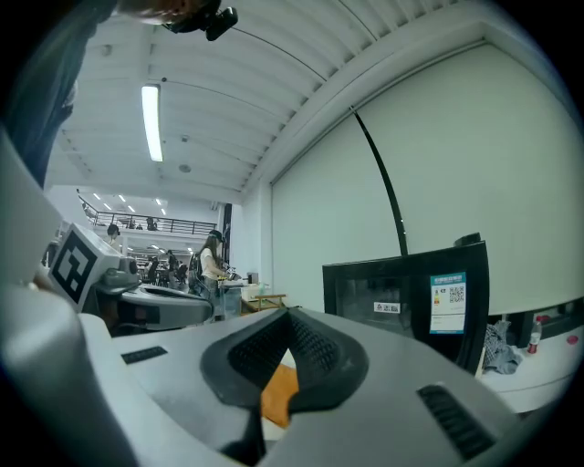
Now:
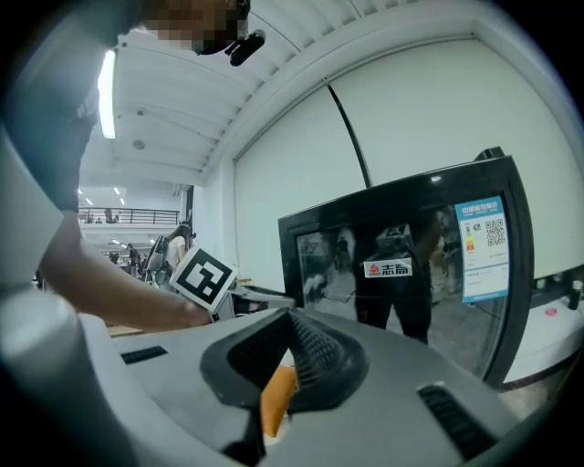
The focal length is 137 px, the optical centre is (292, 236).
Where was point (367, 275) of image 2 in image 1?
[375, 310]
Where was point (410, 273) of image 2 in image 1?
[398, 311]
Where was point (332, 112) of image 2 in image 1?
[359, 139]
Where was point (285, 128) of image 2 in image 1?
[317, 155]
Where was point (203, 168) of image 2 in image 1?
[241, 189]
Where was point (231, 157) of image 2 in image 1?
[268, 180]
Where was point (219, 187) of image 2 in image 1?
[257, 207]
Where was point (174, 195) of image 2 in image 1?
[213, 209]
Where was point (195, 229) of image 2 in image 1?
[232, 242]
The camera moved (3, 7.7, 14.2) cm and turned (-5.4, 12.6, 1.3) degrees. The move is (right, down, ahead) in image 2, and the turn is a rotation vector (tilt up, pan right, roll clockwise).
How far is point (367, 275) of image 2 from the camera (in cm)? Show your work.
In image 1: (375, 310)
Lens distortion: too large to triangulate
Depth: about 15.9 cm
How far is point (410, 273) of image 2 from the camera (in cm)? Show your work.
In image 1: (398, 311)
Lens distortion: too large to triangulate
Depth: about 12.6 cm
